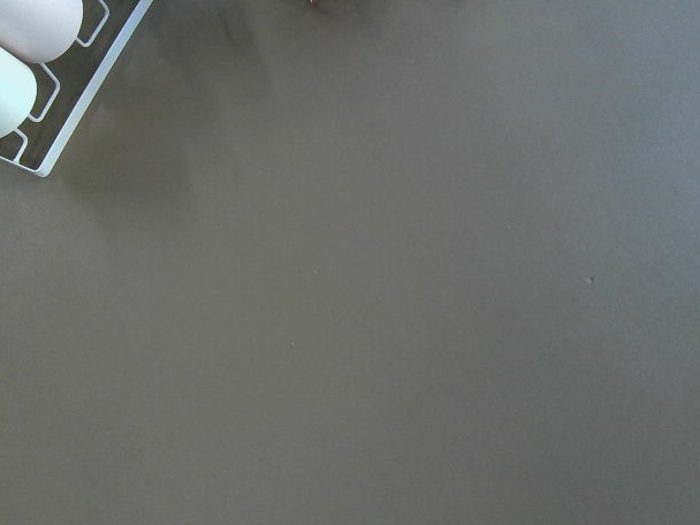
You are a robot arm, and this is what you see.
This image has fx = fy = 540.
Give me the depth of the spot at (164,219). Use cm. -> 47.9cm, roughly.
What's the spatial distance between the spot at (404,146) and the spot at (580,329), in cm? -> I get 22.1cm.
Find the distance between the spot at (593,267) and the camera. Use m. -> Around 0.463m.
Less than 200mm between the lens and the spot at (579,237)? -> No
